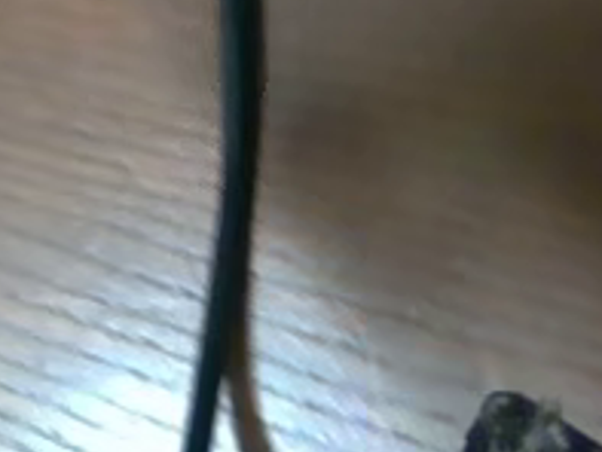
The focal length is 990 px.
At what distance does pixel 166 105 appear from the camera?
15.6 cm

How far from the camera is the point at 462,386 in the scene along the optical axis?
0.15 meters

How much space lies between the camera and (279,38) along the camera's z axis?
0.15 metres

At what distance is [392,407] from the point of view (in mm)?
150

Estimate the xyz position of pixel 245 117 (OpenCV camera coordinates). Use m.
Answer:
(-0.009, -0.016, 0.152)

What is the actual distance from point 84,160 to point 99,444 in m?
0.05

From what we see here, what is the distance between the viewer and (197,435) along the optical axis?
0.16 metres

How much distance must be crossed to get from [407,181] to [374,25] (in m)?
0.02

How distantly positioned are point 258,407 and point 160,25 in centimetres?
6.1

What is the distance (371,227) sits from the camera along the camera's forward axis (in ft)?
0.49

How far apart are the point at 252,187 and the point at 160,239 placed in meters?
0.02

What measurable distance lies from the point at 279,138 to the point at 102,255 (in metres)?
0.04

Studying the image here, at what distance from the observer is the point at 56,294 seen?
0.16 m

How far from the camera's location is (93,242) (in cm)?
16.0

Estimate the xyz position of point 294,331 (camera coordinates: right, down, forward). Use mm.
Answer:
(-2, 16, 153)

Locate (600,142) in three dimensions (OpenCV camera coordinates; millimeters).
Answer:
(38, -11, 142)

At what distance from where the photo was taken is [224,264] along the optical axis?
154mm
